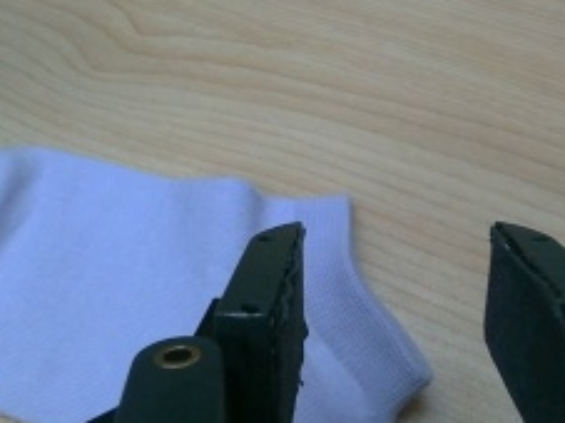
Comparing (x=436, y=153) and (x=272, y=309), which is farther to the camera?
(x=436, y=153)

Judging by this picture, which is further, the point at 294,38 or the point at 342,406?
the point at 294,38

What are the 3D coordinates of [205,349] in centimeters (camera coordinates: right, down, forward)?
(-1.0, 1.8, 7.0)

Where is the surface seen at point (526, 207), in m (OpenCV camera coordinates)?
(0.073, -0.001, 0.153)

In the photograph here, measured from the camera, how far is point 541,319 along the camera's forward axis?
0.238ft

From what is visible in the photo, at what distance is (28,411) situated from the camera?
0.14 m

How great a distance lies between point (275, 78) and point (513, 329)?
14.5cm

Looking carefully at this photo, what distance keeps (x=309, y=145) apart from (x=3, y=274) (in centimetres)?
10.2

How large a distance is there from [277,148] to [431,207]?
5.6 cm

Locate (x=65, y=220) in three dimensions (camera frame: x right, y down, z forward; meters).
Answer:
(-0.068, 0.003, 0.181)

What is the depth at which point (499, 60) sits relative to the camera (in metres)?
0.19

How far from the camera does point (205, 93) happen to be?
207mm

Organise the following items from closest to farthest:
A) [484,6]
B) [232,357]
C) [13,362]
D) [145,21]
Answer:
[232,357], [13,362], [484,6], [145,21]

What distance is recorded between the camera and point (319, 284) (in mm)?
146

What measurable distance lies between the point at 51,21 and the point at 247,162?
130 millimetres

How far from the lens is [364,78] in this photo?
197 millimetres

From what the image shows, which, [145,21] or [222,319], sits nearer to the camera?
[222,319]

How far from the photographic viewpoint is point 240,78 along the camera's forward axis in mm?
208

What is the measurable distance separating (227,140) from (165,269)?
0.169 feet

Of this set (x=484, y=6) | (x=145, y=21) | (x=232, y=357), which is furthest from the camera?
(x=145, y=21)

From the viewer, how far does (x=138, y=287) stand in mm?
162

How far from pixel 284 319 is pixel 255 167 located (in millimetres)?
106

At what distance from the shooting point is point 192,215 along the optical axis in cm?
17.4
